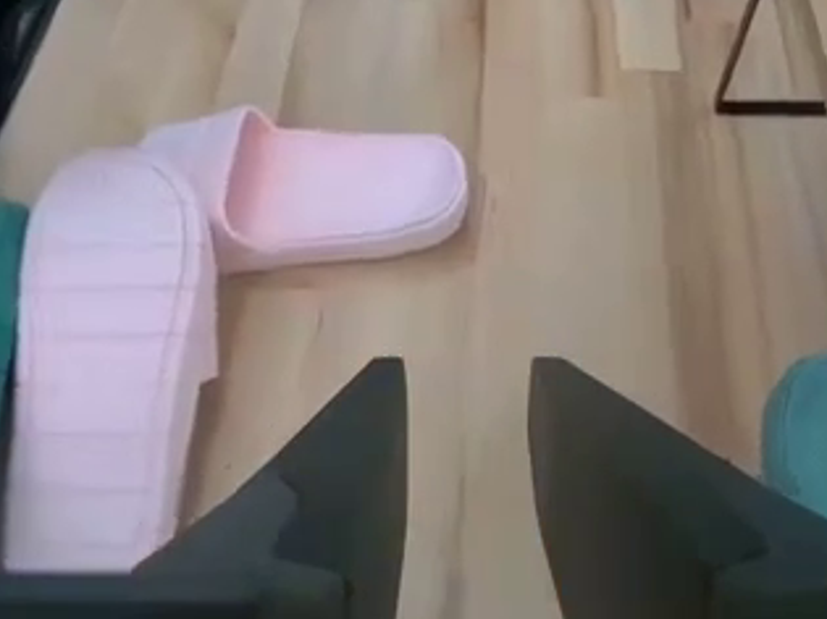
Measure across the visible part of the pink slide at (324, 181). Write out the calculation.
Physical size ≈ 15.5 cm
Opposite edges: (200, 193), (466, 168)
Size in the image = √((466 - 200)² + (193 - 168)²) = 267 px
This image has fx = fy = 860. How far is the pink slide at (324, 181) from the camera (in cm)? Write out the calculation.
Distance = focal length · physical size / size in the image = 860 · 15.5 / 267 = 49.9 cm
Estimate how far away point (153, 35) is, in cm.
63.8
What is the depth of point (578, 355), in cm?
46.3
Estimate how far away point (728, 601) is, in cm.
5.8
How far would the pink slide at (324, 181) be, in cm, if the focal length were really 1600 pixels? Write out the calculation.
Distance = focal length · physical size / size in the image = 1600 · 15.5 / 267 = 92.9 cm
